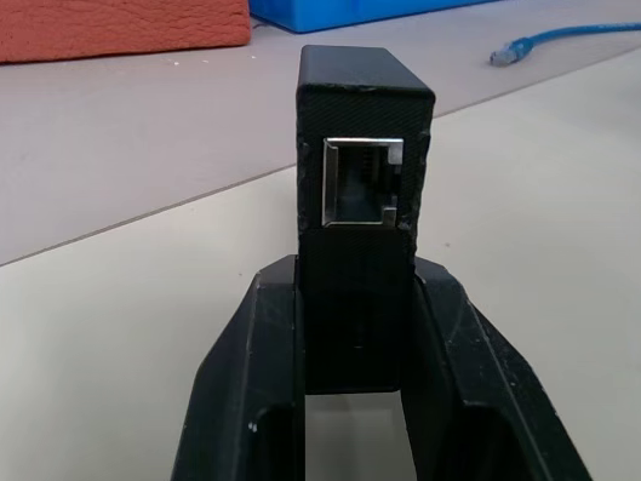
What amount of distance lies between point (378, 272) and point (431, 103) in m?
0.027

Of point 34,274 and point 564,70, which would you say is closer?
point 34,274

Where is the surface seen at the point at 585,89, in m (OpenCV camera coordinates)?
(0.139, -0.080, 0.253)

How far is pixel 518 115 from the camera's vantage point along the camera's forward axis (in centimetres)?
22.5

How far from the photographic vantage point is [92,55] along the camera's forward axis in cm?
31.1

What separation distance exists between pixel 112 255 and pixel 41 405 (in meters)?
0.054

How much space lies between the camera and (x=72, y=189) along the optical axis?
17.8 cm

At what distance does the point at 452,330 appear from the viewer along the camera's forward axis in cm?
6.8

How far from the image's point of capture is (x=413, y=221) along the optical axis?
0.077 metres

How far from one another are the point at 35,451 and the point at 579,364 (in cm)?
11.7

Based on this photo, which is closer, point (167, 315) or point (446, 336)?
point (446, 336)

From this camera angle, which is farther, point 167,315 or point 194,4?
point 194,4

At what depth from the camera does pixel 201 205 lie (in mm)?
166

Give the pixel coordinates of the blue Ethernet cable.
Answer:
(507, 55)

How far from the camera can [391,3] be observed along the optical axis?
0.373m

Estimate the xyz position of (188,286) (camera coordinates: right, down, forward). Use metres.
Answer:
(-0.036, 0.013, 0.130)

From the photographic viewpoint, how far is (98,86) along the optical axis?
0.897 feet

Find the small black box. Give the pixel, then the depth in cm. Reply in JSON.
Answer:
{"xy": [360, 99], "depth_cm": 7.1}
